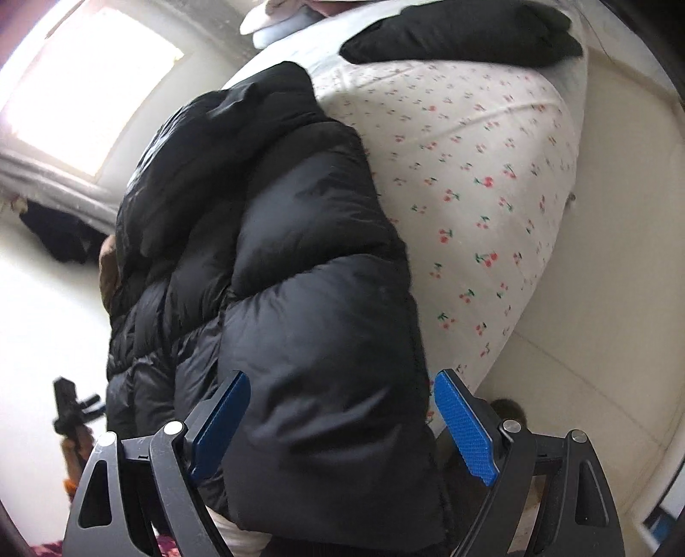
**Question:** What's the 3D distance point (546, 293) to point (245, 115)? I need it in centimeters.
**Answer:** About 74.6 centimeters apart.

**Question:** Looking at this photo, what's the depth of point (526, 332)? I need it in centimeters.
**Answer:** Approximately 54.5 centimeters.

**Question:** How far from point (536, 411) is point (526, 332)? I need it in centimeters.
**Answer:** Looks like 20.6 centimeters.

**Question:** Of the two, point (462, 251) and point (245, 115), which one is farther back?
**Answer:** point (245, 115)

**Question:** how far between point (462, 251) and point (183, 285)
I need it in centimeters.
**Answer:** Best guess: 31.1 centimeters.

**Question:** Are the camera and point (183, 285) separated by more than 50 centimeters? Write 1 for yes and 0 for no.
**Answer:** 0

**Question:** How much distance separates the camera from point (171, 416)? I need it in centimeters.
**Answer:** 28.1 centimeters from the camera.

